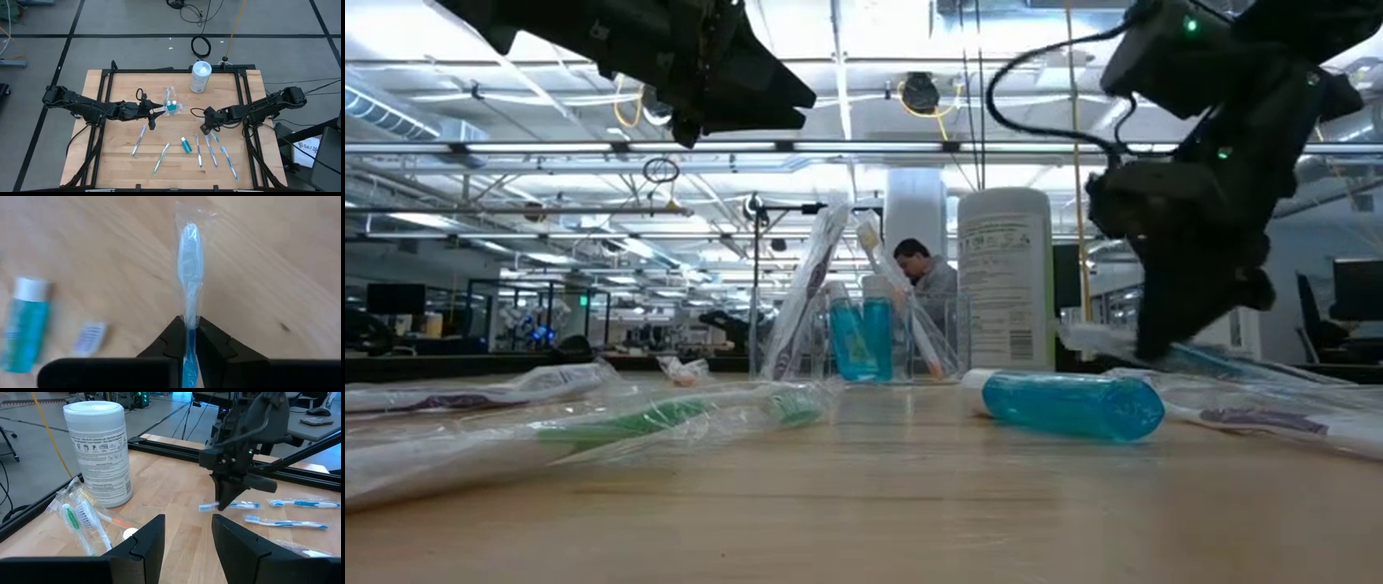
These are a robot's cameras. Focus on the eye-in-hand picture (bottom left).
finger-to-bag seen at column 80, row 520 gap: 121 mm.
